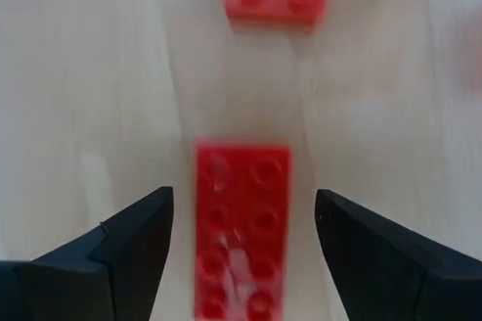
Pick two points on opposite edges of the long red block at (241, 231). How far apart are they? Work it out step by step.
Actual size ≈ 2.9 cm
Opposite edges: (196, 231), (286, 232)
Size in pixels = sqrt((286 - 196)^2 + (232 - 231)^2) = 90 px
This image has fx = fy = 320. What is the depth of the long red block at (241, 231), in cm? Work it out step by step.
Distance from the camera = focal length * actual size / size in pixels = 320 * 2.9 / 90 = 10.3 cm
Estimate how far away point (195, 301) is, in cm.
10.7
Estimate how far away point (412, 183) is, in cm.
11.4
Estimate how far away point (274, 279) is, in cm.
10.0
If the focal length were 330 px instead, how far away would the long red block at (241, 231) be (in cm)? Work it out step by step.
Distance from the camera = focal length * actual size / size in pixels = 330 * 2.9 / 90 = 10.6 cm
